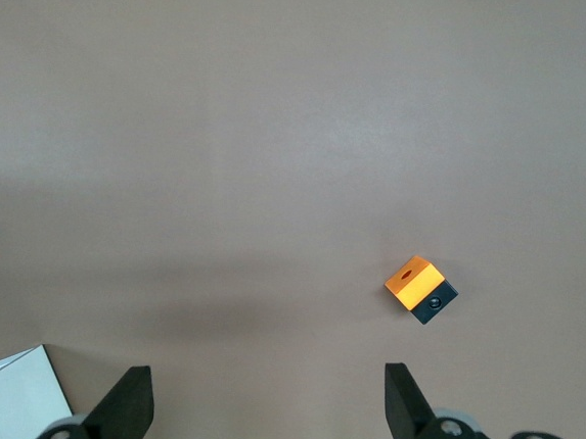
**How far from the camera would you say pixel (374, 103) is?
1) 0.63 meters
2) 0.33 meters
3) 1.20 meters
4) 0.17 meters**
1

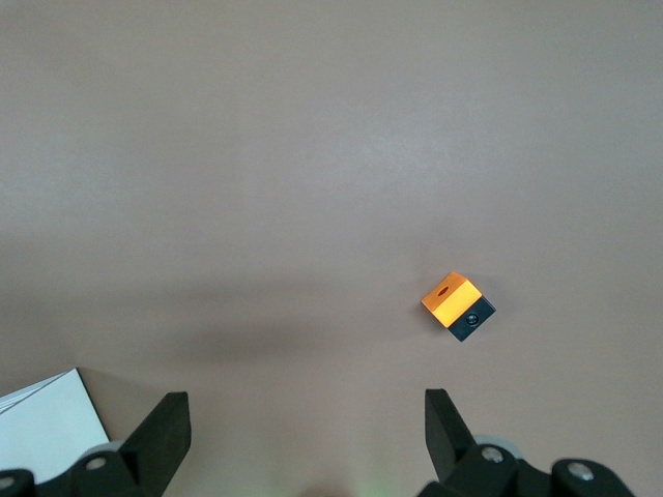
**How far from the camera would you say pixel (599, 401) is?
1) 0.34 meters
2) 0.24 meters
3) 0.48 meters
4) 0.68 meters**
4

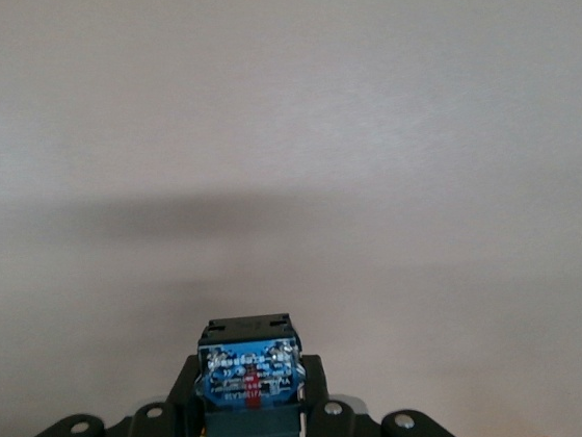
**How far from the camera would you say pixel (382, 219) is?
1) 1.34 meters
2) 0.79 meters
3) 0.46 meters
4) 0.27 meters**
4

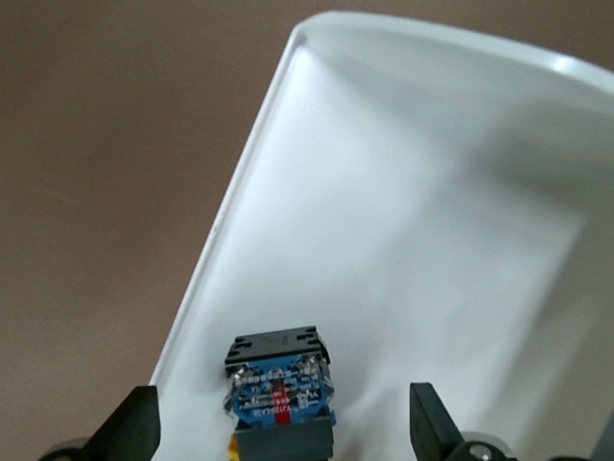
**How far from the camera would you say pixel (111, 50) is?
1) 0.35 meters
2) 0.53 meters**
1

